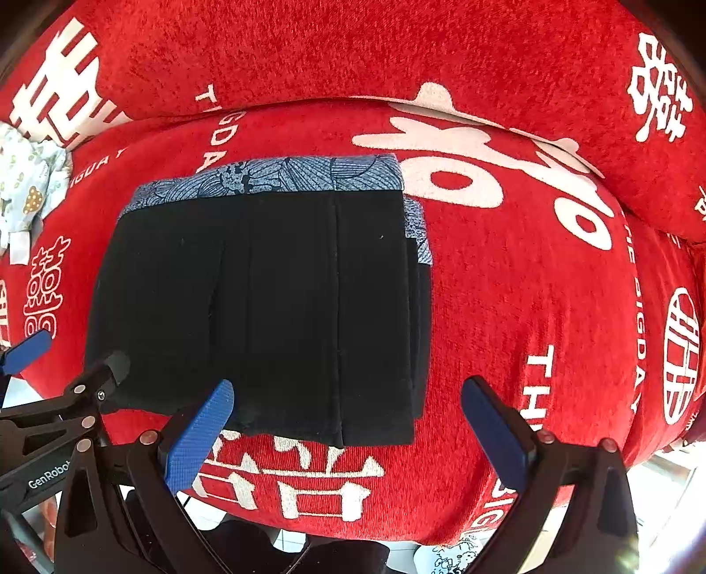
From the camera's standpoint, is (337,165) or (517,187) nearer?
(337,165)

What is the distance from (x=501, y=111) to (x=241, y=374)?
1.170ft

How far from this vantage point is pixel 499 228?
0.763ft

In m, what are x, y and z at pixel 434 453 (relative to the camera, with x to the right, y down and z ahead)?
(0.077, 0.136, 0.203)

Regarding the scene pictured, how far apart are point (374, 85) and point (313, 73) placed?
64mm

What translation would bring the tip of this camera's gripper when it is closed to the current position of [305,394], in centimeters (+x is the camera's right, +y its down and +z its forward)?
(-2.4, 1.6, 1.5)

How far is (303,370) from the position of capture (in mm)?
149

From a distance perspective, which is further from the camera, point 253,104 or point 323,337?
point 253,104

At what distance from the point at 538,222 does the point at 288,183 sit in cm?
25.8

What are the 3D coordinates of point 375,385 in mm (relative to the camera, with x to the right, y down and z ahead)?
(16, 48, 145)

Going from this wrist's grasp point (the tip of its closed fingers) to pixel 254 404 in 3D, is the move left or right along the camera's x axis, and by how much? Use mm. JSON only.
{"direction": "left", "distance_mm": 54}

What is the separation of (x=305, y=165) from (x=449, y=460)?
0.880ft

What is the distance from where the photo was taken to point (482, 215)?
235mm

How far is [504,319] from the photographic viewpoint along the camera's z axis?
217 millimetres

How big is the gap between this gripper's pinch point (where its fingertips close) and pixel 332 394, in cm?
2.3

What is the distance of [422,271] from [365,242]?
45mm

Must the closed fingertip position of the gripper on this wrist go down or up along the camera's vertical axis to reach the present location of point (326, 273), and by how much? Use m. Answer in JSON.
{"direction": "up", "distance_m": 0.052}

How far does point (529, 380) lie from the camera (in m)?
0.206

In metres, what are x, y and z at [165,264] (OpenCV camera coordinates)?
(-0.133, -0.025, 0.167)

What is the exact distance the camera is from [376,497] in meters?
0.203

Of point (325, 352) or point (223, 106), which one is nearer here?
point (325, 352)

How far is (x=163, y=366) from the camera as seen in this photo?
151mm

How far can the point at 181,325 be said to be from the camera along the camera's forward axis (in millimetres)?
159

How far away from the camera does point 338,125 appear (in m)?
0.259

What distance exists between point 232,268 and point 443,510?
292 millimetres
